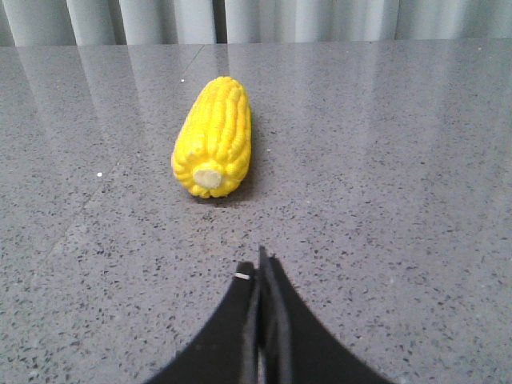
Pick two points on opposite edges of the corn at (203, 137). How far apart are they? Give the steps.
Real span ~ 5.0 cm
Edge pixels: (178, 137), (251, 137)
Span in the image = 251 - 178 = 73 px
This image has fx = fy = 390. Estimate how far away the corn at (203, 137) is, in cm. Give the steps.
Depth = focal length * real span / span in the image = 390 * 5.0 / 73 = 26.7 cm
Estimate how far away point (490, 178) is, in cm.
27.6
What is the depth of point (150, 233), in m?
0.235
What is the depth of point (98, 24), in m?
0.677
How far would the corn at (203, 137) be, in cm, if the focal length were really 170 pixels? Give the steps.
Depth = focal length * real span / span in the image = 170 * 5.0 / 73 = 11.6 cm
